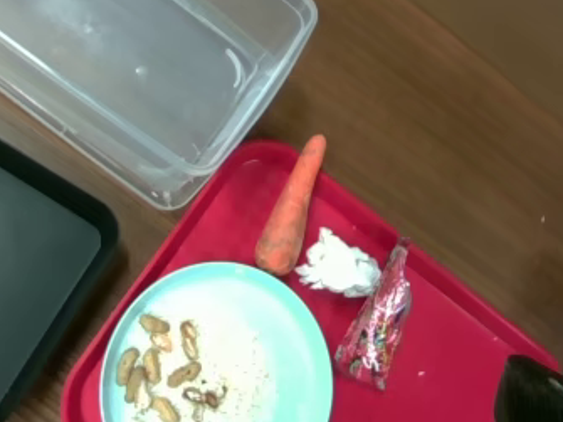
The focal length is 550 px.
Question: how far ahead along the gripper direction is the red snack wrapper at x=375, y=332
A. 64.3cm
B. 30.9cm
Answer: B

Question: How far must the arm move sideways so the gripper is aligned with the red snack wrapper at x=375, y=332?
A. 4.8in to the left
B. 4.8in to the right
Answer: B

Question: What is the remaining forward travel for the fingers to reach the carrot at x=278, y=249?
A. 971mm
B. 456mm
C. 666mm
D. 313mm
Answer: D

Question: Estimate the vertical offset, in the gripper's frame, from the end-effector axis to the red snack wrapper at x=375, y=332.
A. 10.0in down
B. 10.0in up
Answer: A

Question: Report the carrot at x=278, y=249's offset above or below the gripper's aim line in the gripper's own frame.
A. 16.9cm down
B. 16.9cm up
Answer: A

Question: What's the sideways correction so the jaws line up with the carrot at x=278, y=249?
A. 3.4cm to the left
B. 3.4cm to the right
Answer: B

